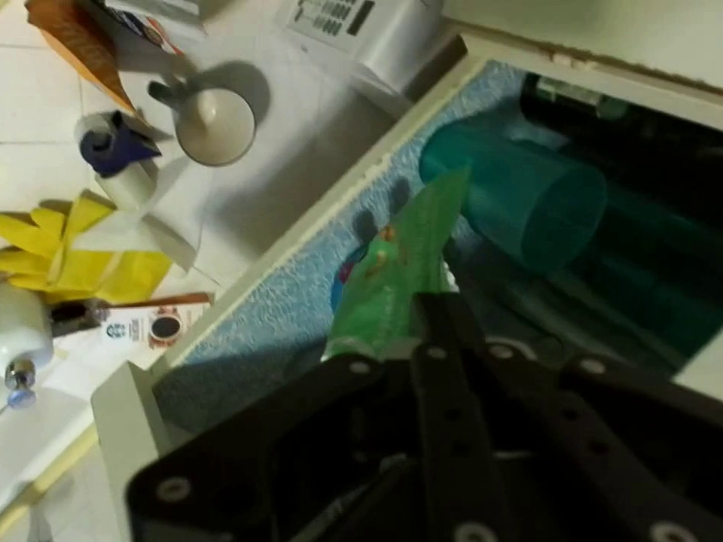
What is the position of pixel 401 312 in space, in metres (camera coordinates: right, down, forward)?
(0.012, 0.013, 0.173)

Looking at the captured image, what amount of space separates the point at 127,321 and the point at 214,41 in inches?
16.47

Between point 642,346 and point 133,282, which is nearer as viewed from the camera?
point 642,346

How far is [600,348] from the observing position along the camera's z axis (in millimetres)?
525

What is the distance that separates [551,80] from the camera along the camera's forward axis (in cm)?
47.4

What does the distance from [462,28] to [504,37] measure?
0.05 m

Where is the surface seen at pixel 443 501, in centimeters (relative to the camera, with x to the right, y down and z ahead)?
(1.1, 3.1, 7.5)

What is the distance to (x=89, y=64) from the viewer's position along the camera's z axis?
1.733 ft

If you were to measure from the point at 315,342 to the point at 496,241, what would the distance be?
20.3 cm

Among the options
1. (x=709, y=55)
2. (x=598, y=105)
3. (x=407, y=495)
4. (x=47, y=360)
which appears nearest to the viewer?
(x=407, y=495)

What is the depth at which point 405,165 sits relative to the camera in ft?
1.60

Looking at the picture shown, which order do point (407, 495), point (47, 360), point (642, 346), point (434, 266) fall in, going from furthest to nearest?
1. point (47, 360)
2. point (642, 346)
3. point (434, 266)
4. point (407, 495)

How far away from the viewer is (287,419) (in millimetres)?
101

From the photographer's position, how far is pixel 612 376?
0.12 metres

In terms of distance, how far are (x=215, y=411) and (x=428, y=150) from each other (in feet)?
1.01

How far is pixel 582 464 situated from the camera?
8.6cm

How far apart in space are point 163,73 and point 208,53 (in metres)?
0.06

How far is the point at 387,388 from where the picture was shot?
12.2cm

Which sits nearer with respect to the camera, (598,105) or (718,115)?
(718,115)

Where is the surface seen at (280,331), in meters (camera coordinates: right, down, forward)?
(-0.075, 0.056, 0.506)

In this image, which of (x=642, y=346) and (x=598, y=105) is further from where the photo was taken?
(x=642, y=346)

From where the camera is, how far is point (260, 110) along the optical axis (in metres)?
0.78

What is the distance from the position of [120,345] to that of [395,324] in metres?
0.77
